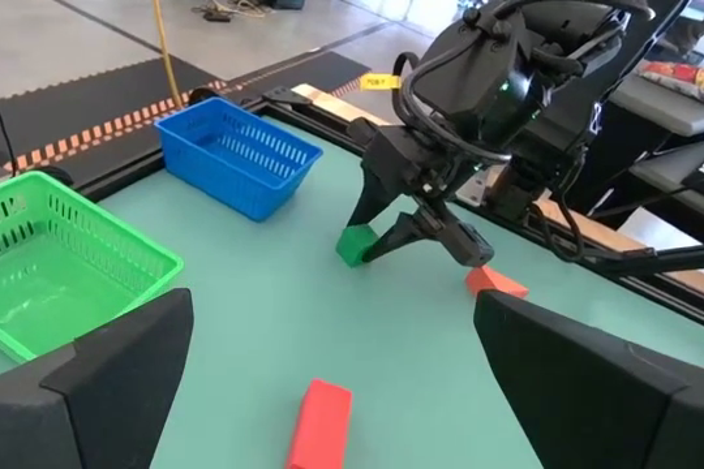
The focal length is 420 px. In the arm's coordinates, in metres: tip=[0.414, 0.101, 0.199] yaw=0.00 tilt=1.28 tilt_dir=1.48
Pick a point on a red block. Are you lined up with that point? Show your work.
Red block: at (320, 438)
Where the gripper would land, going straight down: below the picture
Error right in the picture ≈ 0.056 m
Error up in the picture ≈ 0.061 m
Picture right, in the arm's axes = (cos(yaw), sin(yaw)) = (cos(0.00), sin(0.00)) = (1.000, 0.000)
Picture up, in the arm's axes = (-sin(yaw), cos(yaw)) = (0.000, 1.000)
Move = error right × picture right + error up × picture up = 0.056 × (1.000, 0.000) + 0.061 × (0.000, 1.000) = (0.056, 0.061) m
Target = tip + move = (0.414, 0.101) + (0.056, 0.061) = (0.470, 0.162) m
Distance to move = √(0.056² + 0.061²) = 0.083 m
Lined up (within 0.02 m)? 0.083 ≥ 0.02, so no
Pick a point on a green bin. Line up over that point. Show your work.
Green bin: at (21, 255)
Where the gripper would land, going straight down: below the picture
Error right in the picture ≈ -0.185 m
Error up in the picture ≈ 0.185 m
Picture right, in the arm's axes = (cos(yaw), sin(yaw)) = (cos(0.00), sin(0.00)) = (1.000, 0.000)
Picture up, in the arm's axes = (-sin(yaw), cos(yaw)) = (0.000, 1.000)
Move = error right × picture right + error up × picture up = -0.185 × (1.000, 0.000) + 0.185 × (0.000, 1.000) = (-0.185, 0.185) m
Target = tip + move = (0.414, 0.101) + (-0.185, 0.185) = (0.229, 0.286) m
Distance to move = √((-0.185)² + 0.185²) = 0.262 m
Lined up already (within 0.02 m)? 0.262 ≥ 0.02, so no
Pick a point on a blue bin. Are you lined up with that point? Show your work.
Blue bin: at (256, 154)
Where the gripper would land, going straight down: below the picture
Error right in the picture ≈ -0.013 m
Error up in the picture ≈ 0.401 m
Picture right, in the arm's axes = (cos(yaw), sin(yaw)) = (cos(0.00), sin(0.00)) = (1.000, 0.000)
Picture up, in the arm's axes = (-sin(yaw), cos(yaw)) = (0.000, 1.000)
Move = error right × picture right + error up × picture up = -0.013 × (1.000, 0.000) + 0.401 × (0.000, 1.000) = (-0.013, 0.401) m
Target = tip + move = (0.414, 0.101) + (-0.013, 0.401) = (0.401, 0.502) m
Distance to move = √((-0.013)² + 0.401²) = 0.401 m
Lined up (within 0.02 m)? 0.401 ≥ 0.02, so no
